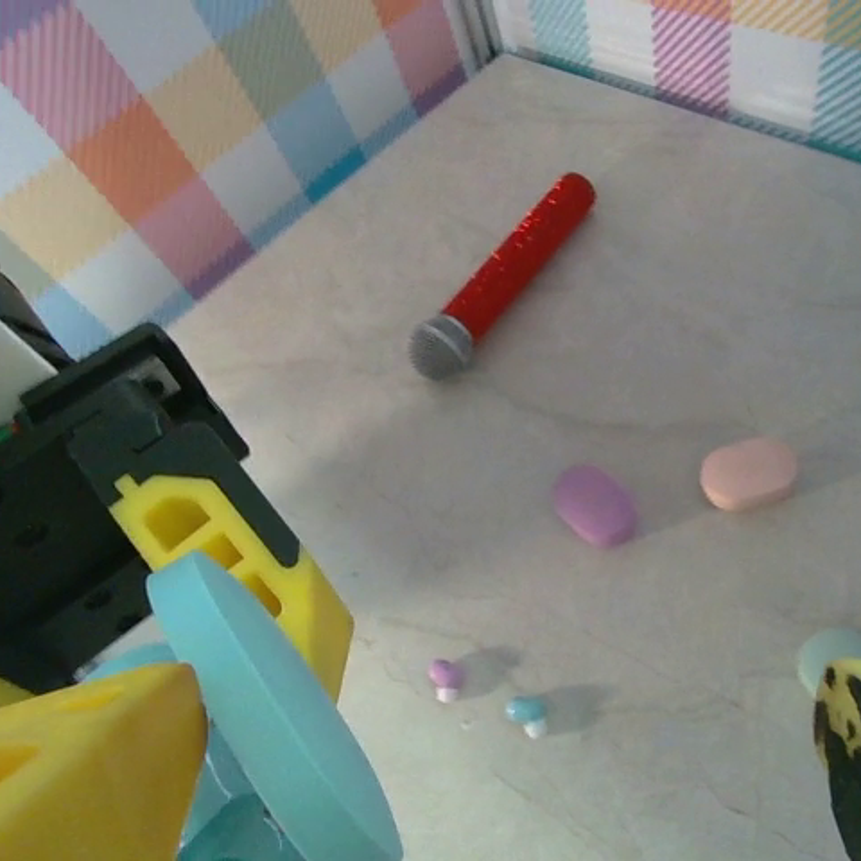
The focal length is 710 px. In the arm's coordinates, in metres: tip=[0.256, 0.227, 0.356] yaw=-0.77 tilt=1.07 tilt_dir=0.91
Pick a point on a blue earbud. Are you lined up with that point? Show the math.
Blue earbud: at (528, 714)
Going straight down, the gripper lands at: (646, 860)
Offset right in the picture ≈ -0.060 m
Offset up in the picture ≈ 0.074 m
Picture right, in the arm's axes = (cos(yaw), sin(yaw)) = (cos(-0.77), sin(-0.77)) = (0.718, -0.696)
Picture up, in the arm's axes = (-sin(yaw), cos(yaw)) = (0.696, 0.718)
Move = offset right × picture right + offset up × picture up = -0.060 × (0.718, -0.696) + 0.074 × (0.696, 0.718) = (0.008, 0.095) m
Target = tip + move = (0.256, 0.227) + (0.008, 0.095) = (0.264, 0.322) m
Distance to move = √(0.008² + 0.095²) = 0.095 m
Lined up (within 0.02 m)? 0.095 ≥ 0.02, so no
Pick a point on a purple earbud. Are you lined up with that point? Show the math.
Purple earbud: at (447, 678)
Going straight down, the gripper lands at: (646, 860)
Offset right in the picture ≈ -0.110 m
Offset up in the picture ≈ 0.099 m
Picture right, in the arm's axes = (cos(yaw), sin(yaw)) = (cos(-0.77), sin(-0.77)) = (0.718, -0.696)
Picture up, in the arm's axes = (-sin(yaw), cos(yaw)) = (0.696, 0.718)
Move = offset right × picture right + offset up × picture up = -0.110 × (0.718, -0.696) + 0.099 × (0.696, 0.718) = (-0.010, 0.148) m
Target = tip + move = (0.256, 0.227) + (-0.010, 0.148) = (0.246, 0.375) m
Distance to move = √((-0.010)² + 0.148²) = 0.148 m
Lined up (within 0.02 m)? 0.148 ≥ 0.02, so no
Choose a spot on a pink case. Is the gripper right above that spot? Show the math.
Pink case: at (750, 474)
Going straight down, the gripper lands at: (646, 860)
Offset right in the picture ≈ 0.092 m
Offset up in the picture ≈ 0.206 m
Picture right, in the arm's axes = (cos(yaw), sin(yaw)) = (cos(-0.77), sin(-0.77)) = (0.718, -0.696)
Picture up, in the arm's axes = (-sin(yaw), cos(yaw)) = (0.696, 0.718)
Move = offset right × picture right + offset up × picture up = 0.092 × (0.718, -0.696) + 0.206 × (0.696, 0.718) = (0.209, 0.084) m
Target = tip + move = (0.256, 0.227) + (0.209, 0.084) = (0.465, 0.311) m
Distance to move = √(0.209² + 0.084²) = 0.225 m
Lined up (within 0.02 m)? 0.225 ≥ 0.02, so no
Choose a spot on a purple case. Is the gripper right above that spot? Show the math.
Purple case: at (594, 504)
Going straight down, the gripper lands at: (646, 860)
Offset right in the picture ≈ -0.008 m
Offset up in the picture ≈ 0.198 m
Picture right, in the arm's axes = (cos(yaw), sin(yaw)) = (cos(-0.77), sin(-0.77)) = (0.718, -0.696)
Picture up, in the arm's axes = (-sin(yaw), cos(yaw)) = (0.696, 0.718)
Move = offset right × picture right + offset up × picture up = -0.008 × (0.718, -0.696) + 0.198 × (0.696, 0.718) = (0.132, 0.148) m
Target = tip + move = (0.256, 0.227) + (0.132, 0.148) = (0.388, 0.375) m
Distance to move = √(0.132² + 0.148²) = 0.198 m
Lined up (within 0.02 m)? 0.198 ≥ 0.02, so no
